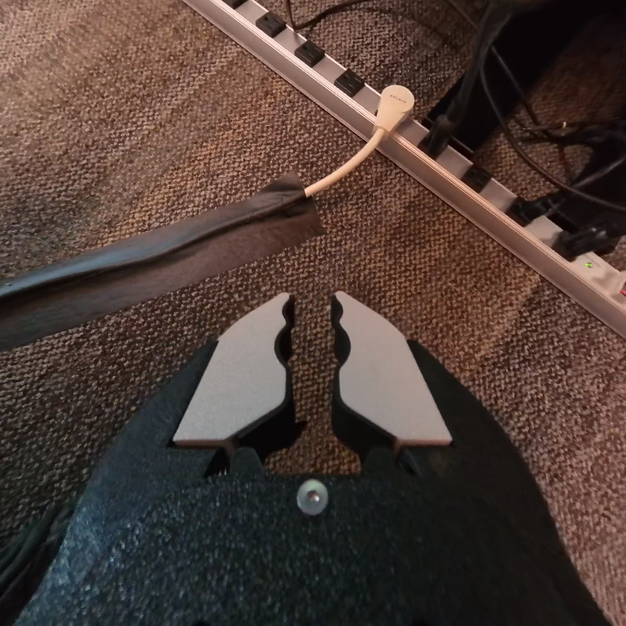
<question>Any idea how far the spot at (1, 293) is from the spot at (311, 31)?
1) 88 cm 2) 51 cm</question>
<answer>2) 51 cm</answer>
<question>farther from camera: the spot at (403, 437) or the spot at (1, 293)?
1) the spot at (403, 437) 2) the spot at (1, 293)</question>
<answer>2) the spot at (1, 293)</answer>
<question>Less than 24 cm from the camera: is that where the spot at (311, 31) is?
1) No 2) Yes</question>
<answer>1) No</answer>
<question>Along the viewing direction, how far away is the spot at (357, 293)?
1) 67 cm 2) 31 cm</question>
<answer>2) 31 cm</answer>
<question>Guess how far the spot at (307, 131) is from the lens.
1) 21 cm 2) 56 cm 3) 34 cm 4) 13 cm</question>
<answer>3) 34 cm</answer>
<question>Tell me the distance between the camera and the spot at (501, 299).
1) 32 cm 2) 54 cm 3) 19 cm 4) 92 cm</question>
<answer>1) 32 cm</answer>
